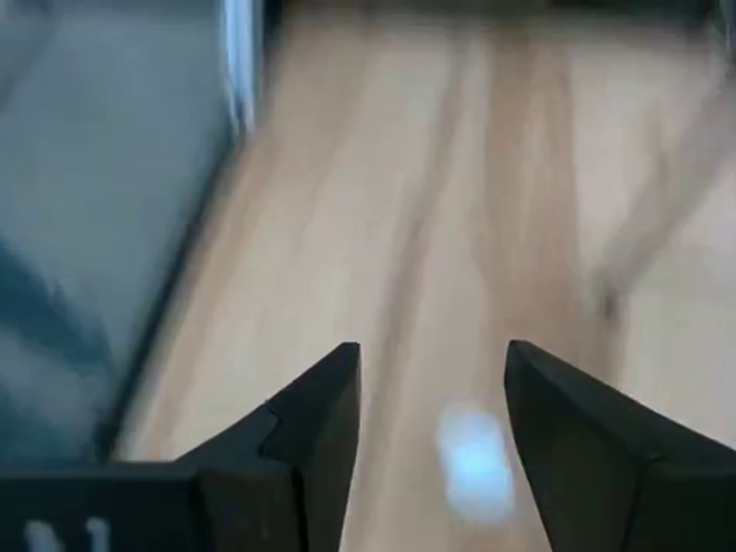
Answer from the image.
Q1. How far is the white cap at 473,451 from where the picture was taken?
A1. 9.7 in

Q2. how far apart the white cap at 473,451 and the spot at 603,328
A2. 3.7 in

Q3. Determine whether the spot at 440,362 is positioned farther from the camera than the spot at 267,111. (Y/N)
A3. N

